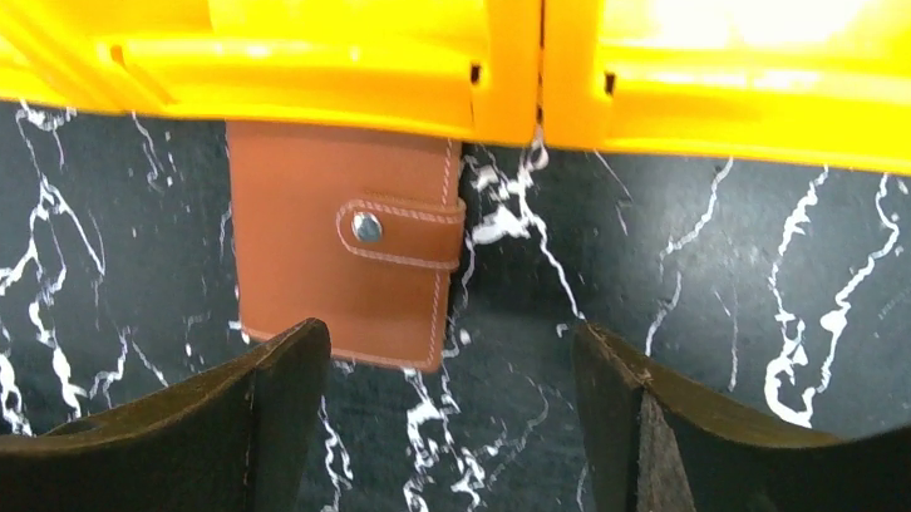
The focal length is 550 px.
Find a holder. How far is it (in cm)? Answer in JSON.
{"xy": [343, 262], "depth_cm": 18.0}
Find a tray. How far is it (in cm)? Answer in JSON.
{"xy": [355, 79], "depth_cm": 13.0}
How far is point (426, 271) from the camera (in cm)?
17.5
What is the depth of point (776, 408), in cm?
18.9
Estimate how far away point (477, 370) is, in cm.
20.6
